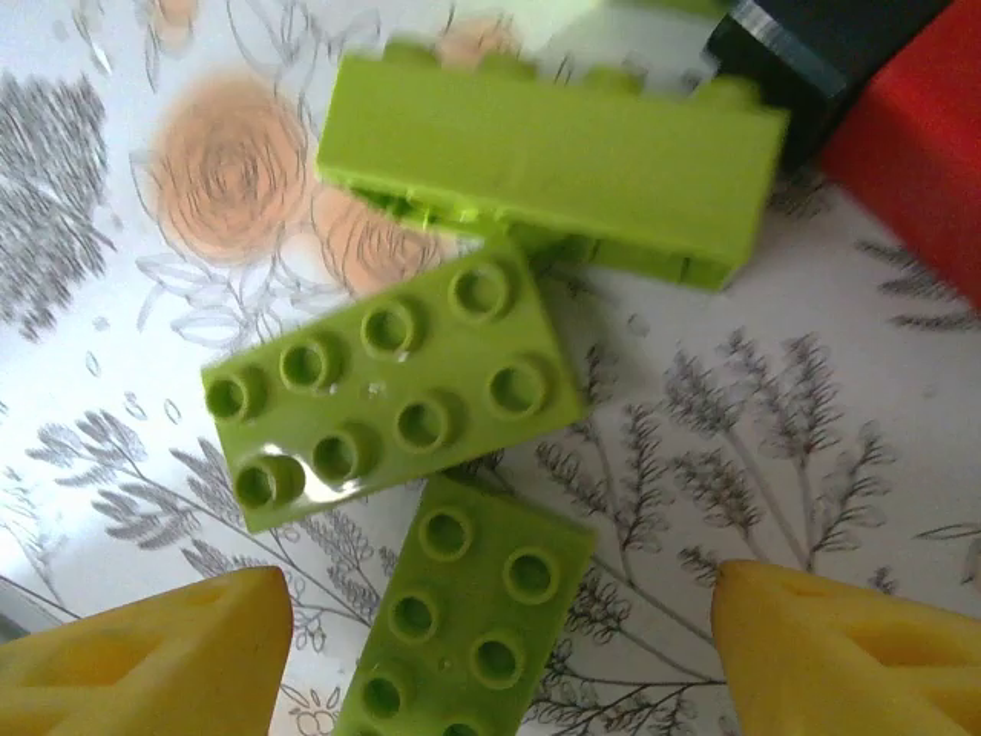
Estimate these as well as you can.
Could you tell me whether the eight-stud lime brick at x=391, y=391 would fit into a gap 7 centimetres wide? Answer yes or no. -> Yes
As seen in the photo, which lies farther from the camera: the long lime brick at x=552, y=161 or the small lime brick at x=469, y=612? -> The small lime brick
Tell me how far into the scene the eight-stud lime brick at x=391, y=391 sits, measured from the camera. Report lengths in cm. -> 10 centimetres
